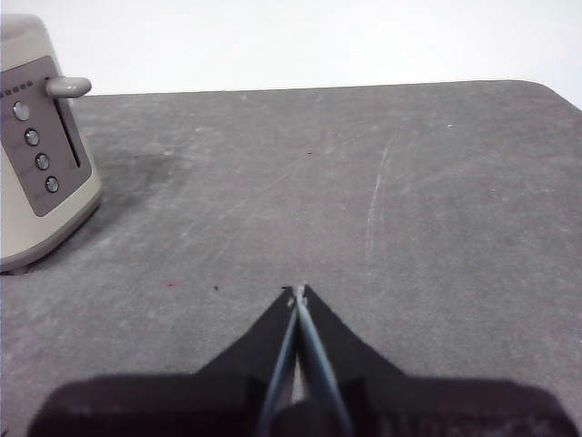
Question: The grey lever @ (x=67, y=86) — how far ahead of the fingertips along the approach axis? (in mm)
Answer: roughly 240 millimetres

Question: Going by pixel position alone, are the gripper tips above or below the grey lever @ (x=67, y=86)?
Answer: below

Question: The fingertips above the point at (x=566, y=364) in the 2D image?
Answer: yes

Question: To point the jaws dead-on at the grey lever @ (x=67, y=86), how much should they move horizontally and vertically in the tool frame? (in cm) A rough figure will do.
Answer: left 18 centimetres / up 5 centimetres

